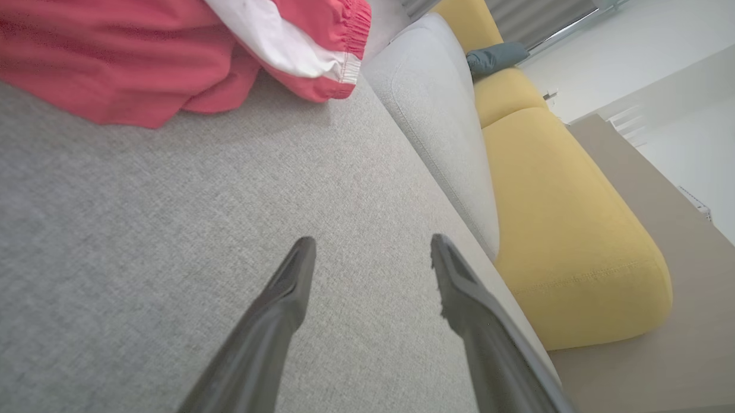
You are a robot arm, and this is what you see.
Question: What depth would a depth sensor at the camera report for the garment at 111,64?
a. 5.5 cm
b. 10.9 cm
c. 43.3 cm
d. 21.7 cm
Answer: b

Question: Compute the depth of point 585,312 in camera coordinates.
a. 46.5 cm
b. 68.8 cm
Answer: b

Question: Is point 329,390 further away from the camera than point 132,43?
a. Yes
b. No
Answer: a

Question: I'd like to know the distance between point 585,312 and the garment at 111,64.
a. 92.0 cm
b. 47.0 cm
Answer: a

